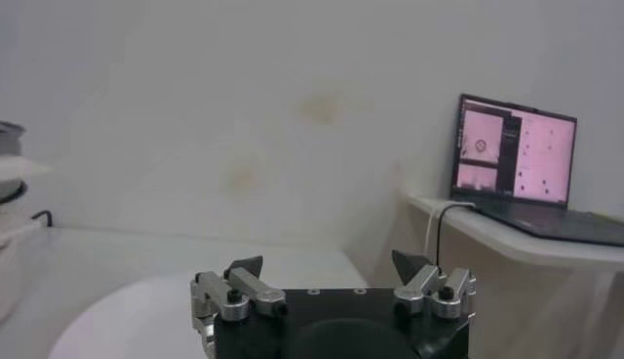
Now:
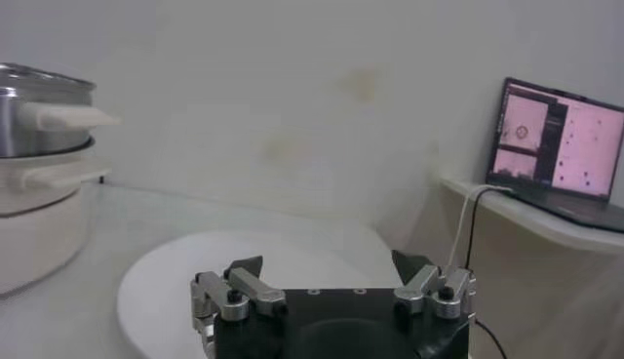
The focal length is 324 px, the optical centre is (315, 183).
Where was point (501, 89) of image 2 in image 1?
[458, 105]
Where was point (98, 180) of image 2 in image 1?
[46, 224]
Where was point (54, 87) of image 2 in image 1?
out of view
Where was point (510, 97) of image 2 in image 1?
[467, 112]
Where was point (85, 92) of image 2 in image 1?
[8, 139]
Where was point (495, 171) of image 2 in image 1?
[459, 185]
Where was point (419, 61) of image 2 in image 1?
[376, 83]
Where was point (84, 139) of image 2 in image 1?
[13, 188]
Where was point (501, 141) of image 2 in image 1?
[462, 156]
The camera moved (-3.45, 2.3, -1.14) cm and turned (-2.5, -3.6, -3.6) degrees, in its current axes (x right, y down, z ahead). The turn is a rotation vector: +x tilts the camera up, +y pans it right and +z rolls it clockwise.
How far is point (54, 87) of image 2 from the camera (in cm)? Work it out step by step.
Match in image 1: out of view, so can't triangulate
Depth ≈ 31.8 cm
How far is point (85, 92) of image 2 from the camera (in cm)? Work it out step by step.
Match in image 1: (8, 139)
Lens distortion: small
Without the rotation = (8, 139) rotated by (2.5, 3.6, 3.6) degrees = (46, 110)
Parallax in x = 46 - 85 = -39 px
Pixels from centre = 46 - 315 = -269 px
Depth = (focal length × move right - pixels from centre × move ahead) / parallax = (324 × (-3.45) - (-269) × (-1.14)) / (-39) = (-1117.8 - 306.66) / (-39) = -1424.46 / (-39) = 36.5 cm
